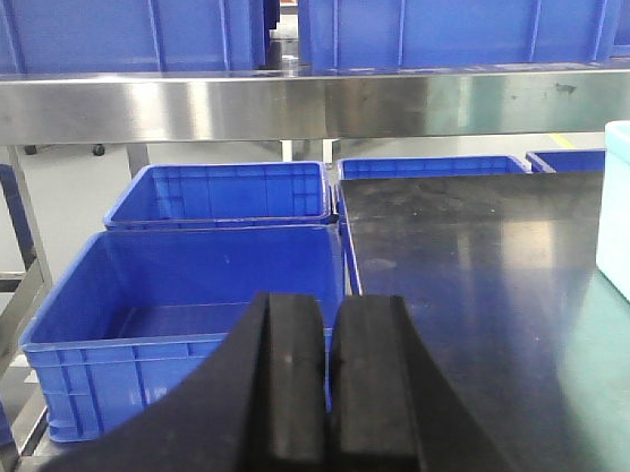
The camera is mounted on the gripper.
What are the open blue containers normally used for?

Holding and storing items

What's the as-the-crow-flies distance from the spot at 470,269 to the point at 69,135? Roughly is fine. Tell me briefly.

Best guess: 38 centimeters.

If I'm looking through this camera, how far away is the spot at 470,269? Roughly is fine. Tell me briefly.

Roughly 41 centimeters.

i need the depth for the point at 425,336
Roughly is fine. Tell me briefly.

Approximately 34 centimeters.

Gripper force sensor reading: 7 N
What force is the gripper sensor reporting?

The gripper force sensor reports 7 N.

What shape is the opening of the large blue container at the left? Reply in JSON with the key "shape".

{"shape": "rectangular"}

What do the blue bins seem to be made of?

Plastic

